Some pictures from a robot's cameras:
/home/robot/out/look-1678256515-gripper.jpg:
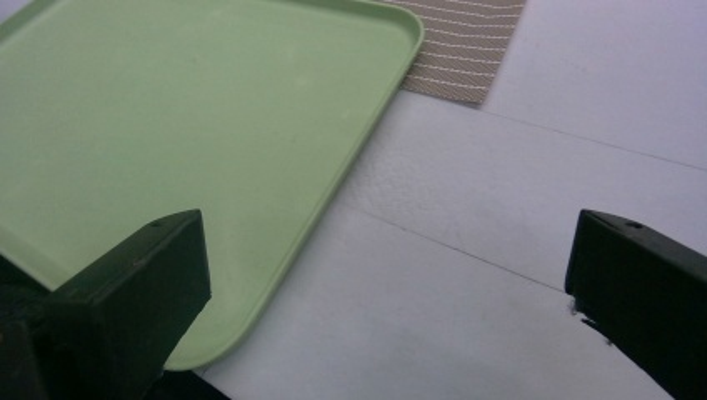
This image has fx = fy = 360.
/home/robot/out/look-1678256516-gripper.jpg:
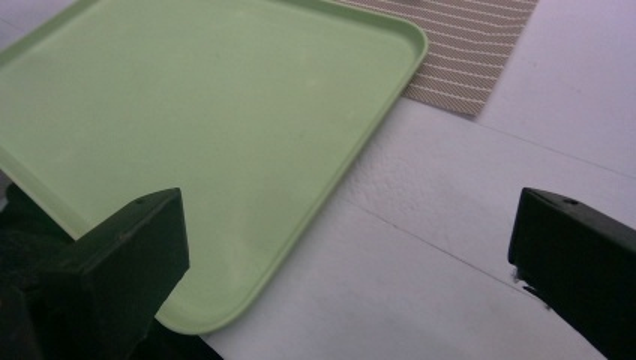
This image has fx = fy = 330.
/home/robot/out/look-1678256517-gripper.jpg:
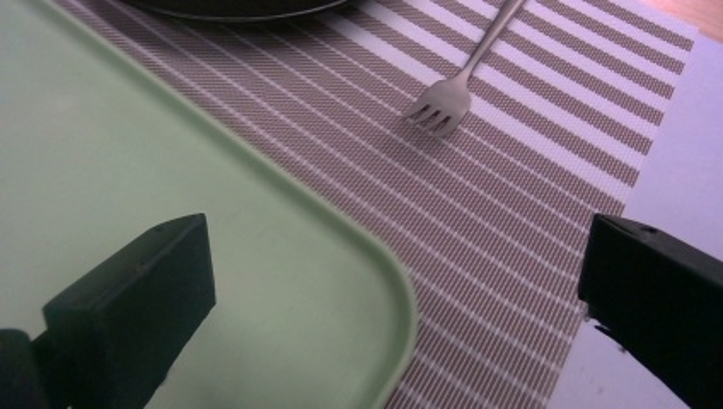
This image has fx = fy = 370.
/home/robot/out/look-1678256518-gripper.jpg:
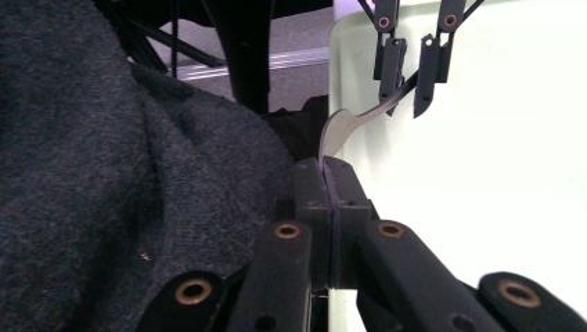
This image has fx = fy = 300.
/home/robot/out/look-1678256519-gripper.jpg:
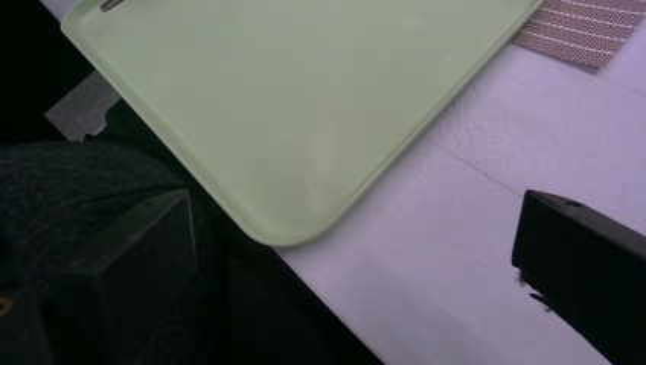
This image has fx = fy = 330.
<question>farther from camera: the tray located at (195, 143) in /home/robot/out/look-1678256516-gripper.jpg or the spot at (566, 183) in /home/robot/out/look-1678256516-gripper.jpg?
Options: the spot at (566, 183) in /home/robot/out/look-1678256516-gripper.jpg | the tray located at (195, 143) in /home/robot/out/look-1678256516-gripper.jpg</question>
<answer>the tray located at (195, 143) in /home/robot/out/look-1678256516-gripper.jpg</answer>
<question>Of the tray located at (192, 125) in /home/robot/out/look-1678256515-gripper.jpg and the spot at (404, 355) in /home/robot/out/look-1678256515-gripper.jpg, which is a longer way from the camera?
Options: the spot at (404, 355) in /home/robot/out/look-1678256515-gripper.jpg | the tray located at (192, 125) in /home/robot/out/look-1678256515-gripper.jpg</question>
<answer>the tray located at (192, 125) in /home/robot/out/look-1678256515-gripper.jpg</answer>
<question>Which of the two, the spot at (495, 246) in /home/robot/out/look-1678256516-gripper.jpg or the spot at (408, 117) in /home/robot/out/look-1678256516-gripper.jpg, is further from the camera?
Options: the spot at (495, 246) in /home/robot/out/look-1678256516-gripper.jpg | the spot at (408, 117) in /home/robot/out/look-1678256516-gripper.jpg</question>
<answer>the spot at (408, 117) in /home/robot/out/look-1678256516-gripper.jpg</answer>
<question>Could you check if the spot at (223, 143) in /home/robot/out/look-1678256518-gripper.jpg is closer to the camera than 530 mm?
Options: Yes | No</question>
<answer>Yes</answer>
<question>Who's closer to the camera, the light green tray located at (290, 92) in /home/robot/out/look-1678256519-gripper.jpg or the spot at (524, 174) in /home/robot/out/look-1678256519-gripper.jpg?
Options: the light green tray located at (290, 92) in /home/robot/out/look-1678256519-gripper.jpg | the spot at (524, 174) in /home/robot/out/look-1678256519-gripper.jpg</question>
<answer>the spot at (524, 174) in /home/robot/out/look-1678256519-gripper.jpg</answer>
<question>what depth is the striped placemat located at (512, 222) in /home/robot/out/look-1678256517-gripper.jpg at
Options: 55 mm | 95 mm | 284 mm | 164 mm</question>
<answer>164 mm</answer>
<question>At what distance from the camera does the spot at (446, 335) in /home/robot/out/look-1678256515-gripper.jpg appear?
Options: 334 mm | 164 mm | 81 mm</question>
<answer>164 mm</answer>
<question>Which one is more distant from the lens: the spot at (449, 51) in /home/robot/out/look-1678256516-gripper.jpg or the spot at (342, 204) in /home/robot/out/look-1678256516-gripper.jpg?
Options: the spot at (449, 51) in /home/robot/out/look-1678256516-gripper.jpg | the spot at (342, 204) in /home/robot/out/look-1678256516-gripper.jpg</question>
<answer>the spot at (449, 51) in /home/robot/out/look-1678256516-gripper.jpg</answer>
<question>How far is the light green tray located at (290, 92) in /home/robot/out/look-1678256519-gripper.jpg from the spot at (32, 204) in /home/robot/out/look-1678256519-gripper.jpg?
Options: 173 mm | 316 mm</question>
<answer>173 mm</answer>
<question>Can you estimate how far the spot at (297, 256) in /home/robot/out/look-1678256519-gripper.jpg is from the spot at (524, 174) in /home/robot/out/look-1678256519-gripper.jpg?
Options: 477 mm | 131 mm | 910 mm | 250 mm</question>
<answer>131 mm</answer>
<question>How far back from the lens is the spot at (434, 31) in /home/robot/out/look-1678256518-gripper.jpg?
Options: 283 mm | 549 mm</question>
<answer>283 mm</answer>
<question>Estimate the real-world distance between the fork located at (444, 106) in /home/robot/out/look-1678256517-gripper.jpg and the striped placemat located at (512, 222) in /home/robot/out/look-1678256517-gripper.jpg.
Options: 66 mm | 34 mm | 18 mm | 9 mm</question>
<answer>66 mm</answer>
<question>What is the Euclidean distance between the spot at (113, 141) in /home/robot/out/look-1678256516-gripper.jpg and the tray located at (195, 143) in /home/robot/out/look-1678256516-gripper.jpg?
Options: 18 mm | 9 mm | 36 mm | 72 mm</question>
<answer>72 mm</answer>
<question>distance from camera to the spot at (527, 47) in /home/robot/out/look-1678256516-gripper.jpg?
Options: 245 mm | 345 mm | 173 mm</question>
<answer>245 mm</answer>
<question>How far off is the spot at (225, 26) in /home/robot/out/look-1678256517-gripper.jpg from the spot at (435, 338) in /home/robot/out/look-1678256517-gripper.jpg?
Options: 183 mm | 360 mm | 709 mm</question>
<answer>183 mm</answer>
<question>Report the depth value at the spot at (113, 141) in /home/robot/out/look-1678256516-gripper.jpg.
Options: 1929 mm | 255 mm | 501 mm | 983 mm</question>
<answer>255 mm</answer>
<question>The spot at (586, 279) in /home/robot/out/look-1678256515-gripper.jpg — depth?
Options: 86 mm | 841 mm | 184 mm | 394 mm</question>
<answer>86 mm</answer>
